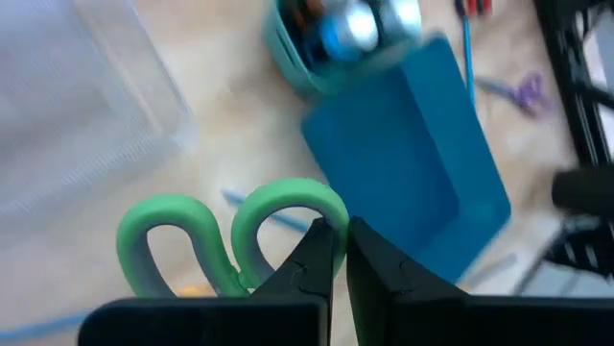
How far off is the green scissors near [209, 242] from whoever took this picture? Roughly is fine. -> Roughly 4 in from the viewpoint.
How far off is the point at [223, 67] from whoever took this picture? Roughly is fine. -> Roughly 11 in from the viewpoint.
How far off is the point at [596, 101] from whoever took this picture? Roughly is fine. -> Roughly 21 in from the viewpoint.
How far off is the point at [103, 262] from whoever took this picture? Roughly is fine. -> Roughly 10 in from the viewpoint.
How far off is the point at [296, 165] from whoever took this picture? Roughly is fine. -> Roughly 13 in from the viewpoint.
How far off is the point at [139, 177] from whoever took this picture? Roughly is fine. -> Roughly 10 in from the viewpoint.
